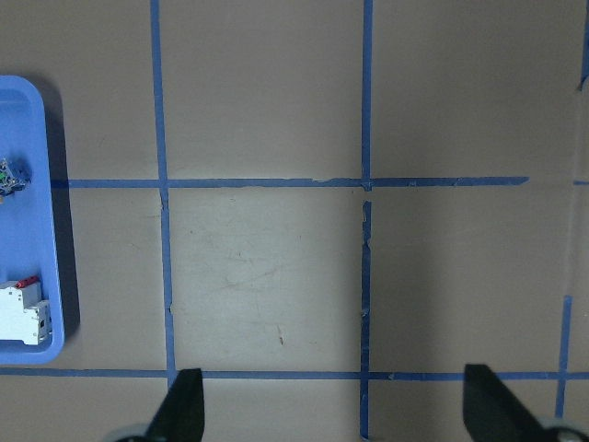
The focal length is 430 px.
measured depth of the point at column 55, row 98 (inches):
19.6
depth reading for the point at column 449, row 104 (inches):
19.1
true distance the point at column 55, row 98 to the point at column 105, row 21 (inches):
4.2
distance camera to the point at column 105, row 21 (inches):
19.1
